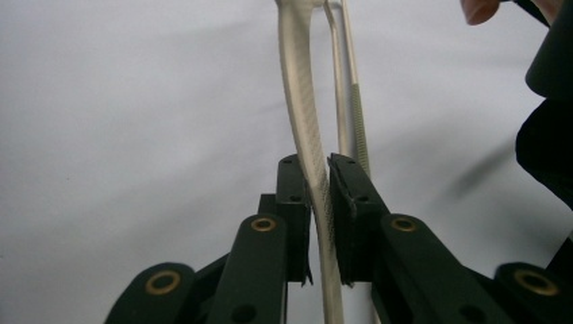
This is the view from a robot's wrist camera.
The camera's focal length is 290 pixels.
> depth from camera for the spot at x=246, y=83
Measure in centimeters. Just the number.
21.0
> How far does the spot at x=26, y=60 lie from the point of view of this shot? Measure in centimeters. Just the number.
17.4
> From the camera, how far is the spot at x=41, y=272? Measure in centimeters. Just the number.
12.4
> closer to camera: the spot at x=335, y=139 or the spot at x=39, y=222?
spot at x=39, y=222
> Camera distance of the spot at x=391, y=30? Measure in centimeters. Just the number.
29.9
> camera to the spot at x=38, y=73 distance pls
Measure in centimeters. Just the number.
17.1
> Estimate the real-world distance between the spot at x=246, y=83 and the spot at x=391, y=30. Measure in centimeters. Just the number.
18.0
